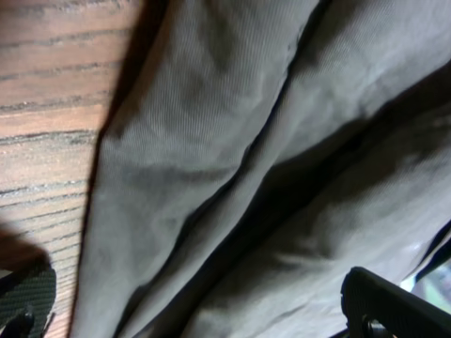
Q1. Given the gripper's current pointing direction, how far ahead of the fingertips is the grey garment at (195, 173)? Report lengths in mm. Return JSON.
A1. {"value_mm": 9}

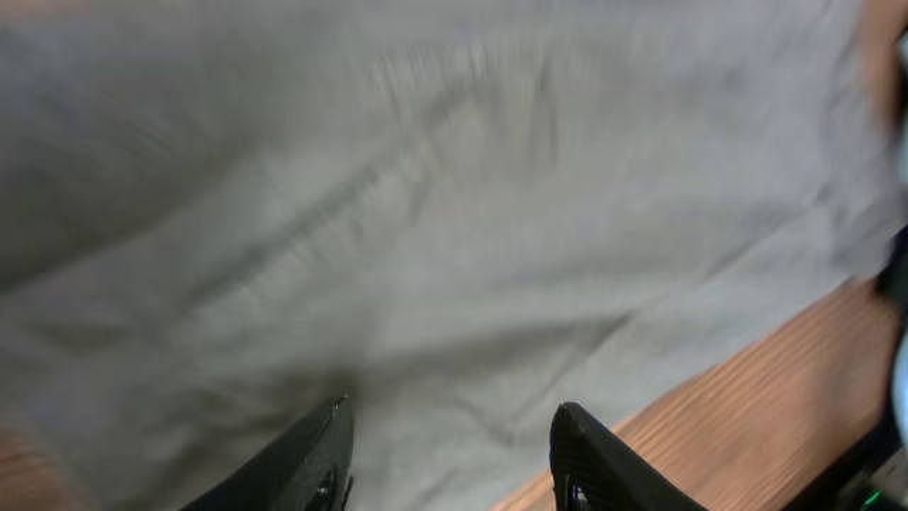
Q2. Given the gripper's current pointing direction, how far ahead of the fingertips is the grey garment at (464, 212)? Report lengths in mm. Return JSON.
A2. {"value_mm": 144}

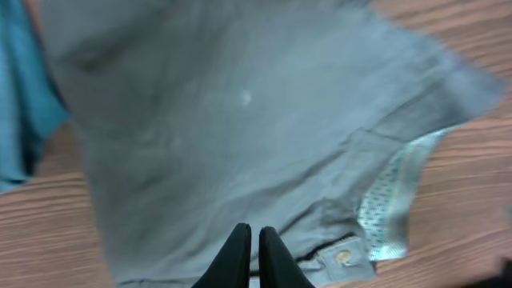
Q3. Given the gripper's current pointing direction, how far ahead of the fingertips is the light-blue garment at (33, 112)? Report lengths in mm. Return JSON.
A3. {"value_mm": 96}

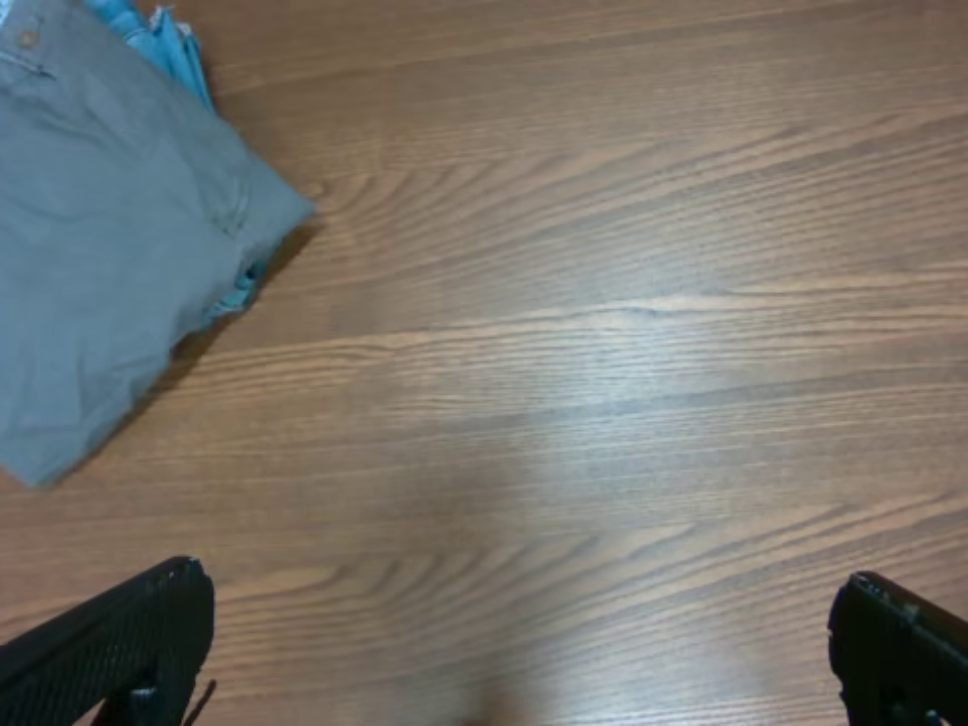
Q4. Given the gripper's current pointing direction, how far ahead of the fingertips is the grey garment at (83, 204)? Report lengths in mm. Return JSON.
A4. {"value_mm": 335}

